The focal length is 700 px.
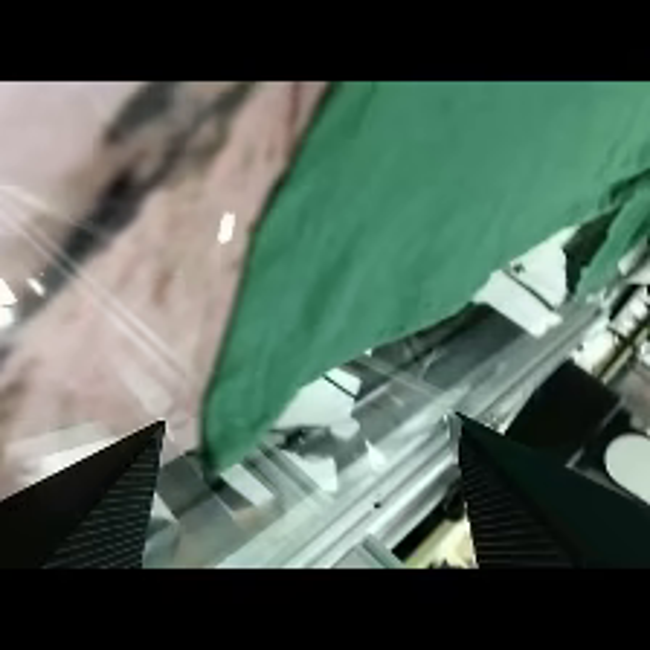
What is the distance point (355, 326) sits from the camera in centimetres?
31.0

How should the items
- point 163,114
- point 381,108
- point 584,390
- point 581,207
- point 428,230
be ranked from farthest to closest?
point 584,390
point 581,207
point 428,230
point 381,108
point 163,114

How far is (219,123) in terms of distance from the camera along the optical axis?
0.565 ft

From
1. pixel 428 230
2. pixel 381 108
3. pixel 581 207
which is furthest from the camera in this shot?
pixel 581 207

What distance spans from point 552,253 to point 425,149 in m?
0.307

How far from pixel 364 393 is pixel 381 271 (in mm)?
108

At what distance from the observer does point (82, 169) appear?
0.151m

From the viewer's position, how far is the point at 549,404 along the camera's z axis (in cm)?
70.0

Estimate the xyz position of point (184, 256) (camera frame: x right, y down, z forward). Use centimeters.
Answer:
(-3.3, -2.2, 19.6)

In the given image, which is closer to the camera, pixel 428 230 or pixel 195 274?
pixel 195 274

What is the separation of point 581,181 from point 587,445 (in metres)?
0.370

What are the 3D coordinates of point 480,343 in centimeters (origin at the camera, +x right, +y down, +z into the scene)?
(12.5, 0.6, 49.3)

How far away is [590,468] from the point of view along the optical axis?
0.684 metres

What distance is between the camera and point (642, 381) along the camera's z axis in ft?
9.654

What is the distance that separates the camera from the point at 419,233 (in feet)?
0.977

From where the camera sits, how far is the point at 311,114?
196 mm

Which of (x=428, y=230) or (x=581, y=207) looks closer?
(x=428, y=230)

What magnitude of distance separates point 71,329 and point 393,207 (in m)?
0.135

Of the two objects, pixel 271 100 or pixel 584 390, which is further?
pixel 584 390

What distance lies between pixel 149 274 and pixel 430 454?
396 millimetres

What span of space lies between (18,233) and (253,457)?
0.203m

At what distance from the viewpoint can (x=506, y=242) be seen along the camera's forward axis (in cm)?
37.1

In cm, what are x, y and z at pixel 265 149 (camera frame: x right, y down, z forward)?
(-1.0, -5.1, 19.1)
